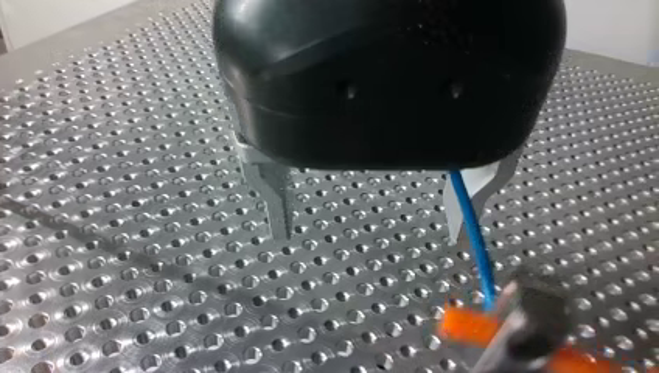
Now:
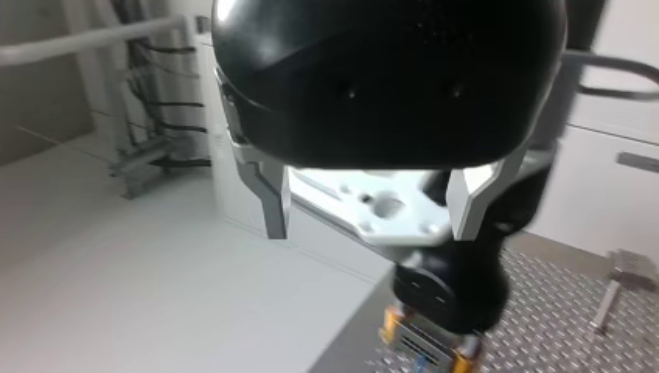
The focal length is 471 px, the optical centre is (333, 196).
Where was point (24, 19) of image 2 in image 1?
out of view
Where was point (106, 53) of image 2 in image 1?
out of view
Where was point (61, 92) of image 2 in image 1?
out of view
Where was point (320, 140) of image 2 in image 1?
on the gripper
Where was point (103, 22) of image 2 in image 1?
out of view
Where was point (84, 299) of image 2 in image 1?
out of view
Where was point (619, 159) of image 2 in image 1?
out of view
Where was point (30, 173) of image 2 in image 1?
out of view
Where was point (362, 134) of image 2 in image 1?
on the gripper
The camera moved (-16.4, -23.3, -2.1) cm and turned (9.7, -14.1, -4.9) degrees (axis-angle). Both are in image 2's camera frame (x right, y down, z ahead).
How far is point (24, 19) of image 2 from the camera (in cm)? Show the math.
In image 1: out of view, so can't triangulate
Estimated depth ~ 210.7 cm
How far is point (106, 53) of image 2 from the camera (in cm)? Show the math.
In image 1: out of view, so can't triangulate
Estimated depth ~ 175.0 cm
